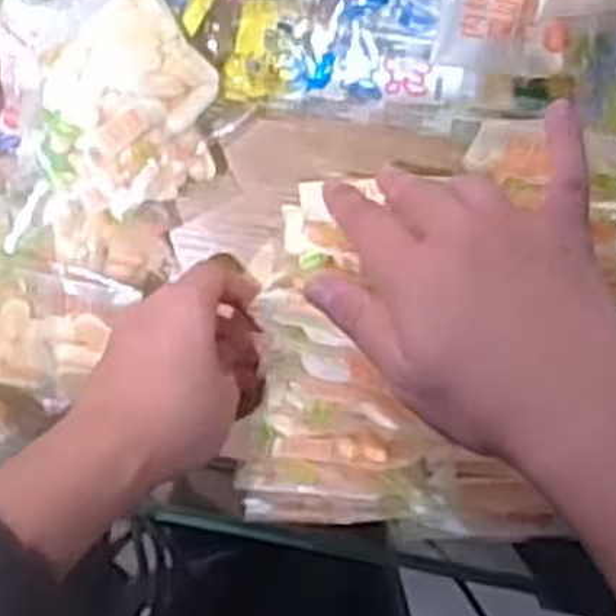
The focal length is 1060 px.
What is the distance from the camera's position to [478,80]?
0.524 metres

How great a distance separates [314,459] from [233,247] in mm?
132

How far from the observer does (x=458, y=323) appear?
0.409 m

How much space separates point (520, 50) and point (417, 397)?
0.615 feet

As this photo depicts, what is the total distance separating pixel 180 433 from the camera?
460mm

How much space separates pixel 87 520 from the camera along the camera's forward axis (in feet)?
1.352

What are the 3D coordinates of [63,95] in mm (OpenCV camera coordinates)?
(-124, -107, 519)

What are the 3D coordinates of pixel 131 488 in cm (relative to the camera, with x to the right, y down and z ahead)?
(-7.1, 7.2, 42.9)

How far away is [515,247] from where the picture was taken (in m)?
0.415

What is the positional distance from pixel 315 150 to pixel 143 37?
121 millimetres

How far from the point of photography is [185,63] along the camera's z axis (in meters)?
0.521

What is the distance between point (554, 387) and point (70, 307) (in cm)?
26.3

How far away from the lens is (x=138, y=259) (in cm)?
56.6

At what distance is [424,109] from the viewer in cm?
53.8

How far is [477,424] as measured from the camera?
1.314 feet

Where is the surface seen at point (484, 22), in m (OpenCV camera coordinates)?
(0.082, -0.134, 0.492)
